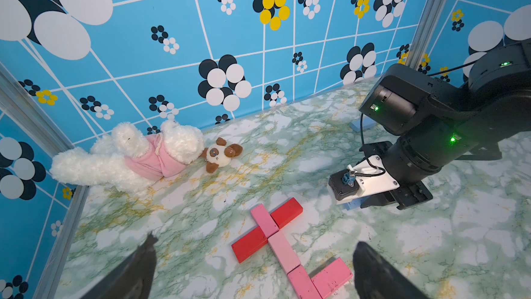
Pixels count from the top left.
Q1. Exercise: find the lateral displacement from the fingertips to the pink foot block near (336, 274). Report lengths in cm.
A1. right 13.6 cm

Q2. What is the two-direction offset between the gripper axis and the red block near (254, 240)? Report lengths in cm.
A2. right 0.7 cm and down 23.8 cm

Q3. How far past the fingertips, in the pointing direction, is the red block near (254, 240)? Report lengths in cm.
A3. 19.0 cm

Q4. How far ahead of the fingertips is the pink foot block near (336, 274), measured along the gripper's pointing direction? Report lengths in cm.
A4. 13.3 cm

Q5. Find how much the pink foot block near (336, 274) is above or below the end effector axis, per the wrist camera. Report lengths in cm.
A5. down 23.9 cm

